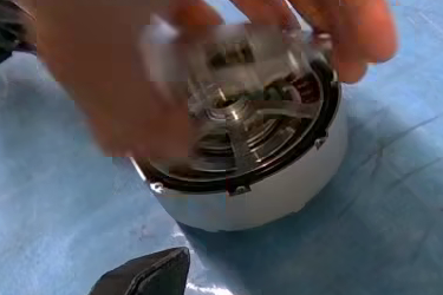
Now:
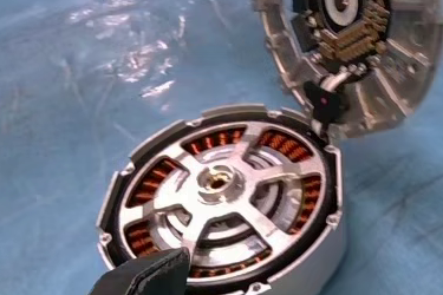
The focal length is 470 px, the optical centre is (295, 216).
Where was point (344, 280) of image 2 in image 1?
[327, 224]
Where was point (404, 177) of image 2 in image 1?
[380, 130]
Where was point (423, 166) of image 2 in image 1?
[397, 119]
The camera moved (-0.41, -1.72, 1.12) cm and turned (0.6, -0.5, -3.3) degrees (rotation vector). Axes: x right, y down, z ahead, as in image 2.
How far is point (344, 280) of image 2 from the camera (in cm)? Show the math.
In image 1: (327, 224)
Lens distortion: small
Without the rotation = (327, 224) rotated by (-0.6, 0.5, 3.3) degrees = (330, 231)
Parallax in y = 231 - 280 = -49 px
Pixels from centre = 231 - 216 = 15 px
Depth = (focal length × move down - pixels from centre × move ahead) / parallax = (470 × (-1.72) - 15 × 1.12) / (-49) = (-808.4 - 16.8) / (-49) = -825.2 / (-49) = 16.8 cm
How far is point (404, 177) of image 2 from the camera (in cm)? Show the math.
In image 1: (380, 130)
Lens distortion: small
Without the rotation = (380, 130) rotated by (-0.6, 0.5, 3.3) degrees = (389, 140)
Parallax in y = 140 - 177 = -37 px
Pixels from centre = 140 - 216 = -76 px
Depth = (focal length × move down - pixels from centre × move ahead) / parallax = (470 × (-1.72) - (-76) × 1.12) / (-37) = (-808.4 - (-85.12)) / (-37) = -723.28 / (-37) = 19.5 cm
